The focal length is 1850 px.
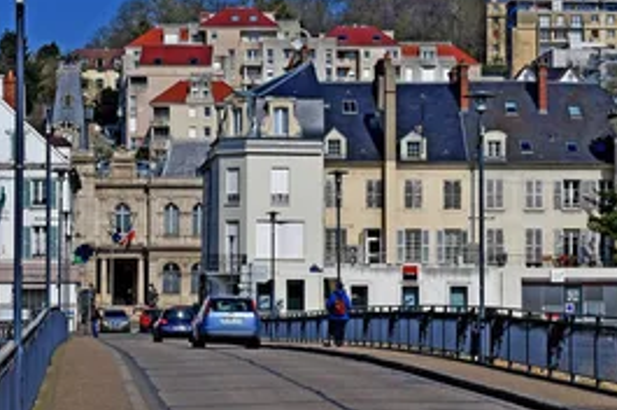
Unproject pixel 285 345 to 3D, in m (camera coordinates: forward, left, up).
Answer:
(54.02, 0.68, -4.10)

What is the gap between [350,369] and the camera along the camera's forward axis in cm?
3655

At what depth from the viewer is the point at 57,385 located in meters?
31.3

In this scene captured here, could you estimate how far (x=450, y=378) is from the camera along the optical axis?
31.3m

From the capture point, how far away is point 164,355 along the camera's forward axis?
46.8 meters

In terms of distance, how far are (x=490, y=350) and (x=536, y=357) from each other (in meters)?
3.82

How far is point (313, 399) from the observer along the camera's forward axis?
89.9 feet

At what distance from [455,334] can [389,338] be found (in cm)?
803

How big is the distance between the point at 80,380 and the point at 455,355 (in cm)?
1007

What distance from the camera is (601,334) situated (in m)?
28.6

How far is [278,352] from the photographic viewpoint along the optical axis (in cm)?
4668

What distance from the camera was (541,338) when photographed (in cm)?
3274

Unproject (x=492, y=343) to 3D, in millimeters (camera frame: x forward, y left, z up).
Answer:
(36776, -3655, -2753)

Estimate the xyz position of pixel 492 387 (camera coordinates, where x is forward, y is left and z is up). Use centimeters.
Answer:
(2857, -284, -282)

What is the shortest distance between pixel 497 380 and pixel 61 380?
7.85 m

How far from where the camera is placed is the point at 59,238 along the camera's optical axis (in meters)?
71.8
